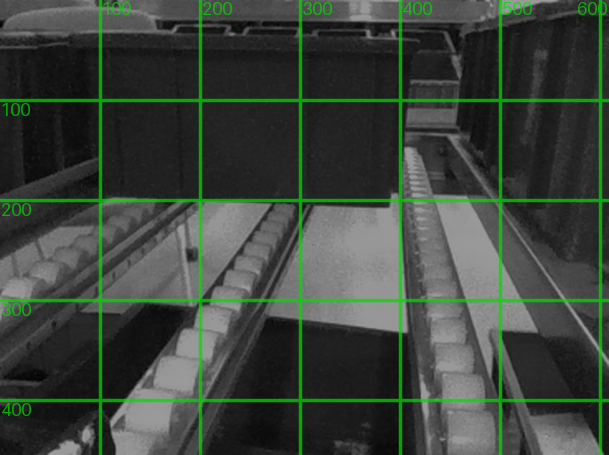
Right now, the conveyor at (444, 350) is 28.3 cm from the gripper tips.
